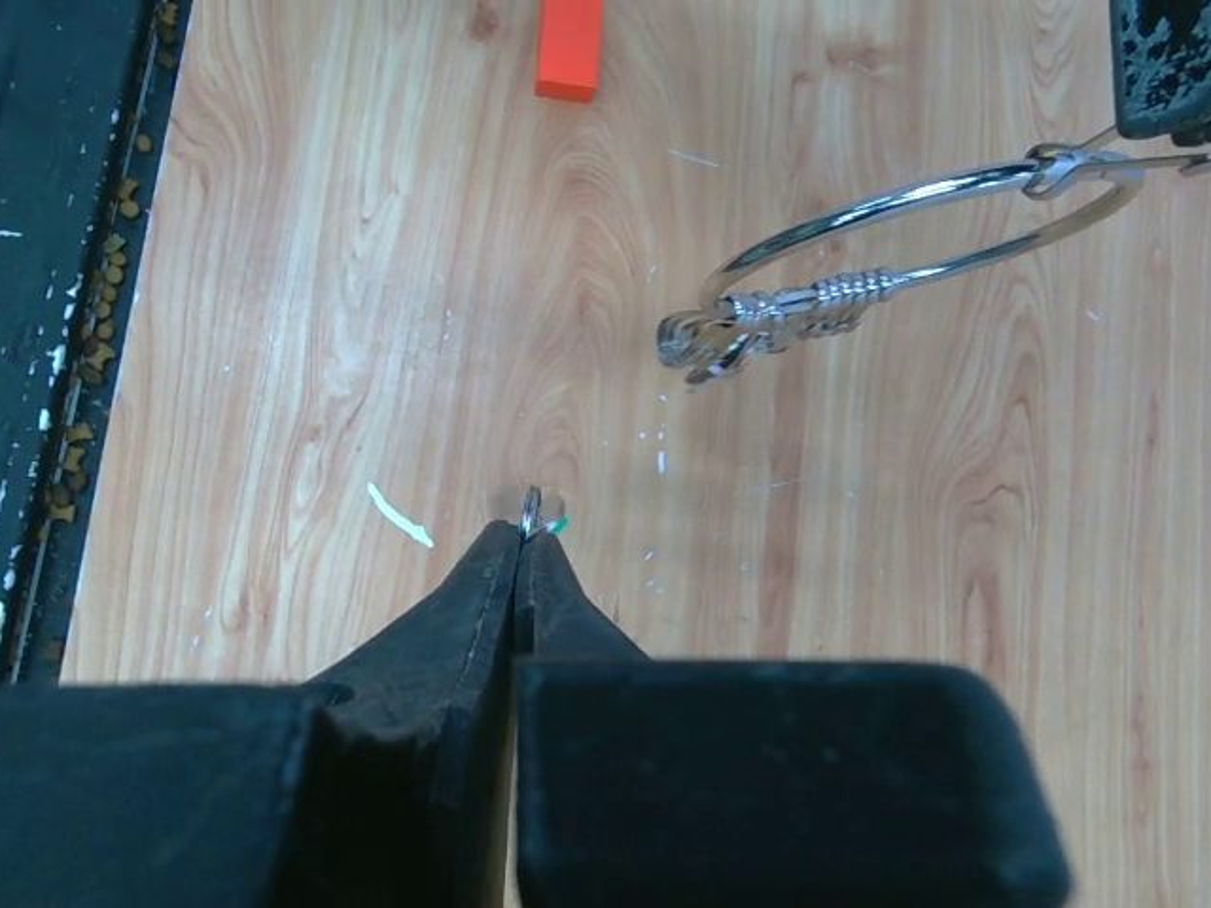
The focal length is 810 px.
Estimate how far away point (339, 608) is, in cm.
30.5
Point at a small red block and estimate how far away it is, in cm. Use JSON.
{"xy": [570, 48], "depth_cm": 33.3}
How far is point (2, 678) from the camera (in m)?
0.287
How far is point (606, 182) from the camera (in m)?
0.341
